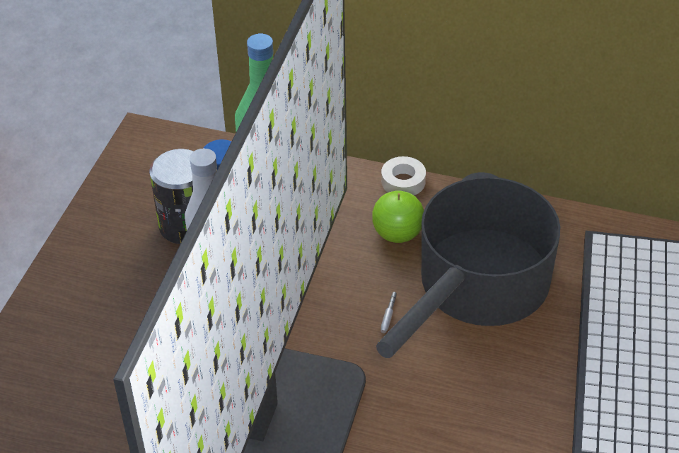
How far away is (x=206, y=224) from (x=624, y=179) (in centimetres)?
124.4

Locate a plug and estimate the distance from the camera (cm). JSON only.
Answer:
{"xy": [388, 314], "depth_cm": 161.1}

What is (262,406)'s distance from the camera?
1.45 meters

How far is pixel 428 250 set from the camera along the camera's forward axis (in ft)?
5.19

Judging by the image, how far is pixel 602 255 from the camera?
1667mm

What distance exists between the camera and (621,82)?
2043mm

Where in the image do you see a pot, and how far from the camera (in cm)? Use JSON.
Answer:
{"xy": [484, 244], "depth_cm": 169.9}

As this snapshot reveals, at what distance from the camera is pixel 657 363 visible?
154.3 centimetres

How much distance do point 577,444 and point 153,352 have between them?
2.072 feet

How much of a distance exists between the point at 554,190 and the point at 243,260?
1129 millimetres

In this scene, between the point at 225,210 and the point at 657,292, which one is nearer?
the point at 225,210

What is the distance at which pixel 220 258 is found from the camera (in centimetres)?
114.5

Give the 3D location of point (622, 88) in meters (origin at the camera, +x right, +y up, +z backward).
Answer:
(0.447, 0.217, -2.051)

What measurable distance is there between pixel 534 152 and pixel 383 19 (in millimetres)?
348

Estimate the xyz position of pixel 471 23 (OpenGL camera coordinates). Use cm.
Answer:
(20.8, 32.0, -205.0)

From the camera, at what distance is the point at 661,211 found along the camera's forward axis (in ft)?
7.24

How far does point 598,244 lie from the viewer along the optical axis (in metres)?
1.68

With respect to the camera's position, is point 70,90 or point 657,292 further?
point 70,90

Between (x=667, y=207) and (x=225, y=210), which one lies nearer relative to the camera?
(x=225, y=210)
